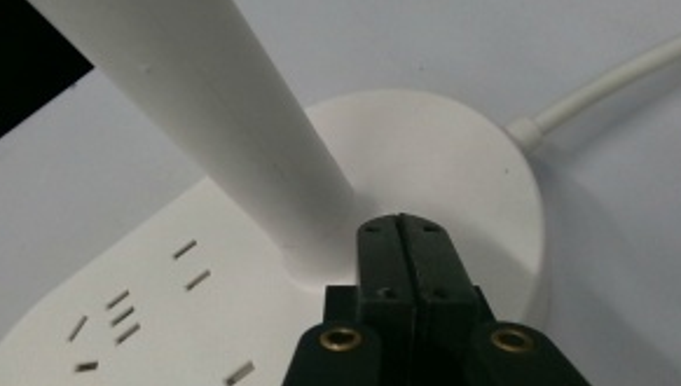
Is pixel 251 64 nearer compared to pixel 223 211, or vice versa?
pixel 251 64

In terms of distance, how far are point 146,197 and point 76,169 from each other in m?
0.059

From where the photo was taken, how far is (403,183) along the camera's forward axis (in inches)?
5.25

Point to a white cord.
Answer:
[672, 50]

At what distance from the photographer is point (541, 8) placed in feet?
0.637

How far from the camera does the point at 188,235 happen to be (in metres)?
0.152

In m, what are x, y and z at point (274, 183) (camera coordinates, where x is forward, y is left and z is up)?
(0.097, 0.012, 0.002)

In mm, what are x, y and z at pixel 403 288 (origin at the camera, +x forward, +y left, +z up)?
(76, -10, -14)

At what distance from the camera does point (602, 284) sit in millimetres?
130

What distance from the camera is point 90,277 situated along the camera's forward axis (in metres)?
0.158

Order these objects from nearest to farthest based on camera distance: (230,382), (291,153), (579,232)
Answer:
(291,153), (230,382), (579,232)

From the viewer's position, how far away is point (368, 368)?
6.1cm

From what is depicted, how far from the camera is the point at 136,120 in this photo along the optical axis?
25.5cm

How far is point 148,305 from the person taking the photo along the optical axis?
0.466ft

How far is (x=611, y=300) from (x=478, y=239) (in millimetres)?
42

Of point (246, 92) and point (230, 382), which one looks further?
point (230, 382)

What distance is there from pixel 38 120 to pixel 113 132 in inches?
2.77

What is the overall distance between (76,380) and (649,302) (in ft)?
0.498
